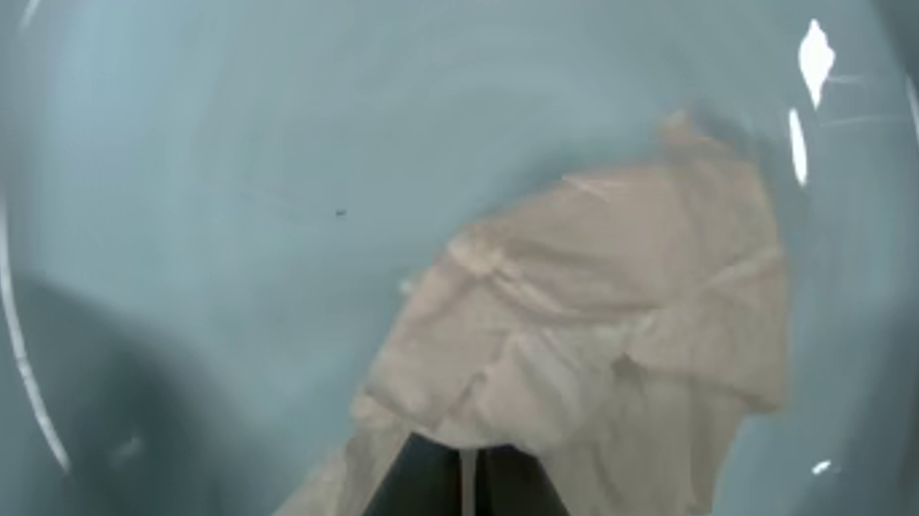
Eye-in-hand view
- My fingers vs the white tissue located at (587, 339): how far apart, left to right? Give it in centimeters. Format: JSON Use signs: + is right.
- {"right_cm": 1.8}
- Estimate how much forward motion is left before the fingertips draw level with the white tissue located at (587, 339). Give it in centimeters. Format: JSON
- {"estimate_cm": 4.1}
